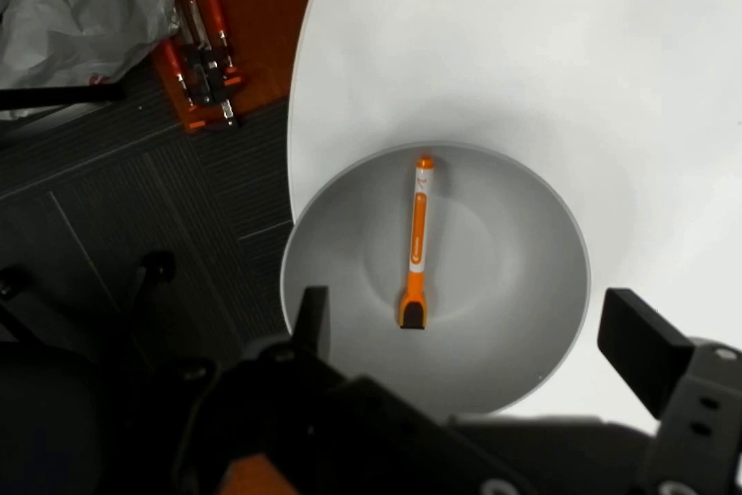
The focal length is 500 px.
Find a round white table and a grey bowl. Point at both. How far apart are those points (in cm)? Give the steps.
Round white table: at (654, 137), depth ≈ 30.8 cm
Grey bowl: at (508, 262), depth ≈ 33.6 cm
Offset across the image ≈ 11.2 cm
Depth offset = 33.6 − 30.8 = 2.8 cm
Straight-line distance = √(offset across the image² + depth offset²) = √(11.2² + 2.8²) = 11.5 cm
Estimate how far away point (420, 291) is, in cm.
33.9
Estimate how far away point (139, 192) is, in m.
1.099
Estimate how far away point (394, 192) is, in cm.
32.0
